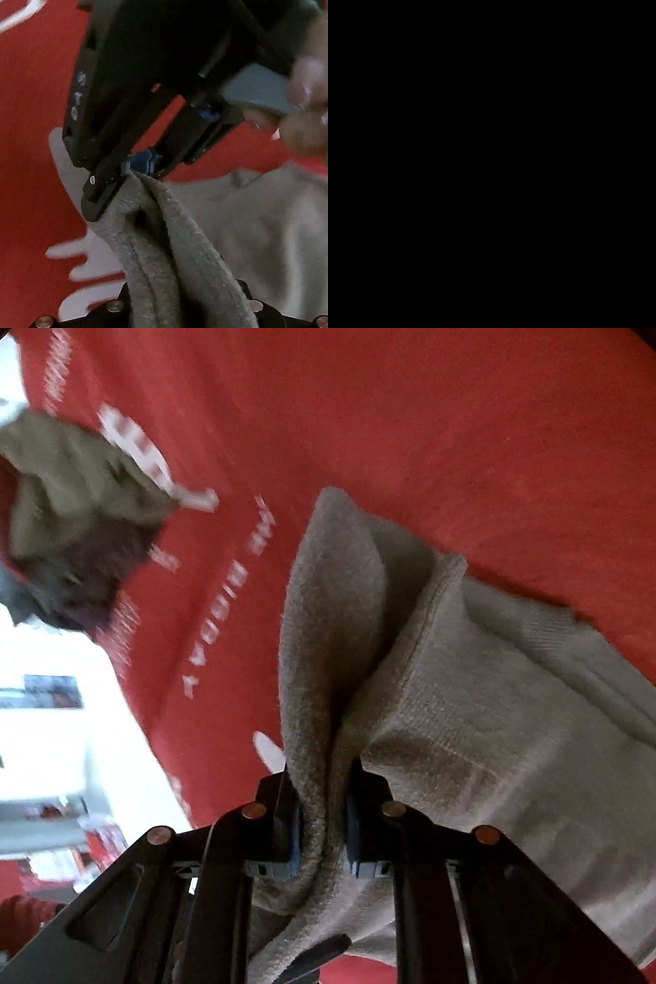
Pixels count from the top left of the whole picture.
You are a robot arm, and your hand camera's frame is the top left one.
[INFO] depth margin pixel (191, 198) over the small grey-brown knit sweater @ (298, 245) (centimetres): 11.1
[INFO] lens-to-pixel (221, 229) distance (centimetres): 25.1
[INFO] nearer to lens (pixel (319, 299) / pixel (291, 161)): pixel (319, 299)
[INFO] pixel (102, 108) or pixel (250, 137) in front: pixel (102, 108)
[INFO] dist pixel (191, 198) to the small grey-brown knit sweater @ (298, 245) (centimetres): 15.2
